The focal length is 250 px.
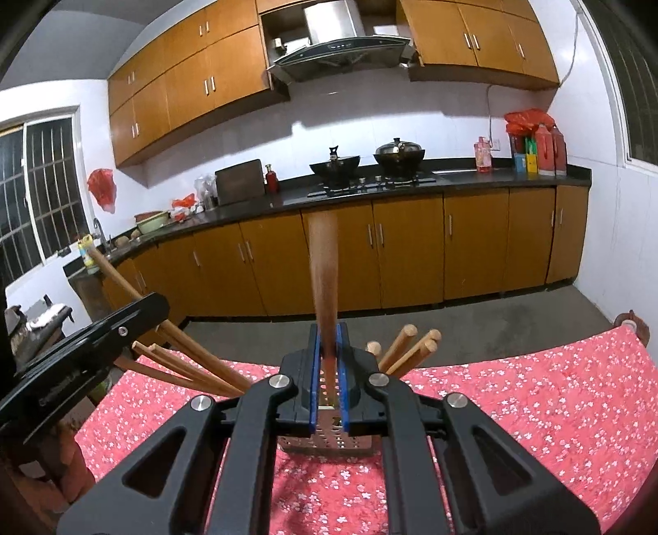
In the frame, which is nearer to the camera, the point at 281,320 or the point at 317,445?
the point at 317,445

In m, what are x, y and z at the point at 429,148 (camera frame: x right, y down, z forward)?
(0.722, -0.850, 1.573)

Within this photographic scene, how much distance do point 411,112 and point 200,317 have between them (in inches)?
87.64

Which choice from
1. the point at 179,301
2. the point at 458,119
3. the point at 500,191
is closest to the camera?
the point at 500,191

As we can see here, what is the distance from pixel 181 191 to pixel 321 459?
2.376 metres

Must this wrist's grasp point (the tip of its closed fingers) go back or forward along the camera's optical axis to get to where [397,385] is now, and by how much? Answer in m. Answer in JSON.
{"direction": "back", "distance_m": 0.052}

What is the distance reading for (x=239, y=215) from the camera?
1393 millimetres

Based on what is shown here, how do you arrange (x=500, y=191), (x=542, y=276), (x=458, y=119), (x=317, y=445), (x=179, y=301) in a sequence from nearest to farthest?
1. (x=317, y=445)
2. (x=500, y=191)
3. (x=542, y=276)
4. (x=458, y=119)
5. (x=179, y=301)

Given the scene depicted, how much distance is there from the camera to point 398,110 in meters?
1.498

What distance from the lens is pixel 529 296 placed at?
1.335 meters

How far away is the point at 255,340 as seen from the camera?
1560mm

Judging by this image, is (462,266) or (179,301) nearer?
(462,266)

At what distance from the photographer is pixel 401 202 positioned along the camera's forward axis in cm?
123.6

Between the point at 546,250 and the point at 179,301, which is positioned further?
the point at 179,301

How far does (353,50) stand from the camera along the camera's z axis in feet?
3.404

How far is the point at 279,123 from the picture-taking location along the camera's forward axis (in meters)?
1.654

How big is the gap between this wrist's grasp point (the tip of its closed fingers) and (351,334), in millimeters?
1377

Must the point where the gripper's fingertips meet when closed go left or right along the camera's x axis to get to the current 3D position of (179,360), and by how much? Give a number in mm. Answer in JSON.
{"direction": "left", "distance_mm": 116}

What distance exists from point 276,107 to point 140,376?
1863 millimetres

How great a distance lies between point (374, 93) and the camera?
1.469 meters

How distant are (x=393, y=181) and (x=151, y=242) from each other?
5.561ft

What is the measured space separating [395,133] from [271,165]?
944mm

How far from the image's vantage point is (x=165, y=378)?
147mm

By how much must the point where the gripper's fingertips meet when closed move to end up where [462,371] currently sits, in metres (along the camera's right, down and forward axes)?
(0.223, 0.138, 0.227)

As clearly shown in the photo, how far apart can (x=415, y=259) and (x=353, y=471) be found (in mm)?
1237

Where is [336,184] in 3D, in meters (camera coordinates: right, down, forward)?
(0.046, -0.496, 1.471)

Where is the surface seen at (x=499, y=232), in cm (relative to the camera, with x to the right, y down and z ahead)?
(97.9, -19.9, 120.3)
